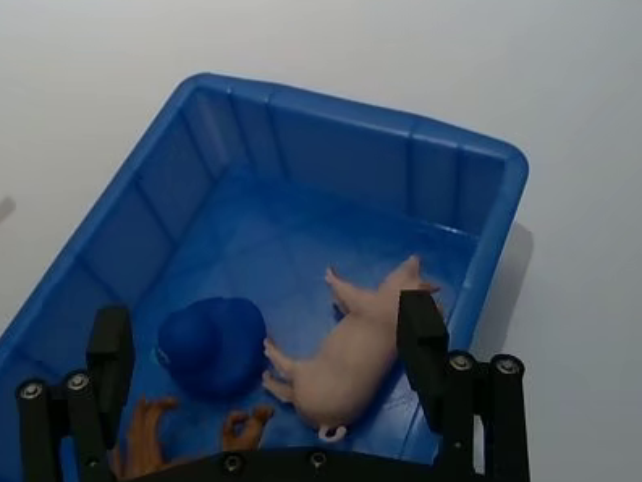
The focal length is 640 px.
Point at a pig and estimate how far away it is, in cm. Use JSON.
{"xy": [330, 387], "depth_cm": 26.9}
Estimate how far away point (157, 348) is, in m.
0.325
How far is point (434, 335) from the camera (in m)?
0.154
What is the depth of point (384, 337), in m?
0.276
